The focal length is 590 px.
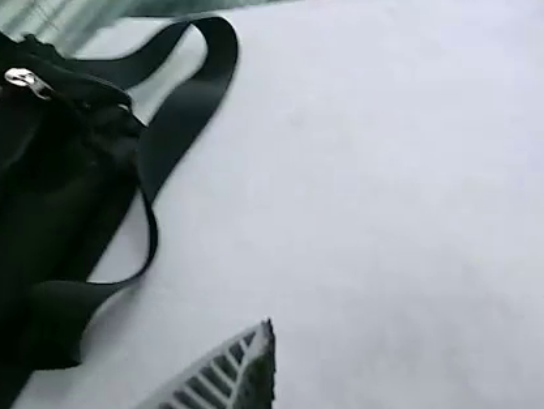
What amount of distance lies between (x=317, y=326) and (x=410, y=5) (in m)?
0.25

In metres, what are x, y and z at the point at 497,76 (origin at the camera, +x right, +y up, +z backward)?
(0.137, 0.078, -0.350)

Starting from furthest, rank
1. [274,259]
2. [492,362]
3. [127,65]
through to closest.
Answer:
[127,65]
[274,259]
[492,362]

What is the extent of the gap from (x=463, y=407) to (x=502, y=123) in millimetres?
165

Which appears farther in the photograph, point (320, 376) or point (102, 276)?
point (102, 276)

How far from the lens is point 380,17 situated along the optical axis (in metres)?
0.42

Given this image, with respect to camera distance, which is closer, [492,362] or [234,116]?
[492,362]

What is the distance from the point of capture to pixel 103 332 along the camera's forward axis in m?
0.33

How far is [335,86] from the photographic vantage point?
396mm

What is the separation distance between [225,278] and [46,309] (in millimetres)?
94

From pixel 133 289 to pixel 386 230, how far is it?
0.15 m

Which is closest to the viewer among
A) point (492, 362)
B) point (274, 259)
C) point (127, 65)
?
point (492, 362)

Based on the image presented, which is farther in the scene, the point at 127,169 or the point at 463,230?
the point at 127,169

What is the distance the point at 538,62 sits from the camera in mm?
346

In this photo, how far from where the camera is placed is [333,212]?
33.0cm

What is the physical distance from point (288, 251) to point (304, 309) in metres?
0.04

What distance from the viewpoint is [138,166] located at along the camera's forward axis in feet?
1.25

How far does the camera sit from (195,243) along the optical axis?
1.151 feet

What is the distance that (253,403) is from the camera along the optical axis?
103 millimetres

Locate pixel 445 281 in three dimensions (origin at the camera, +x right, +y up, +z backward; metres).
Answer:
(0.084, -0.037, -0.279)

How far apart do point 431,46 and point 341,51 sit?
0.06 meters

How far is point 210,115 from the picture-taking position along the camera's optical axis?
42.0 cm

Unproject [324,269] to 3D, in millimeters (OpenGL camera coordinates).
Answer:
(27, -34, -308)
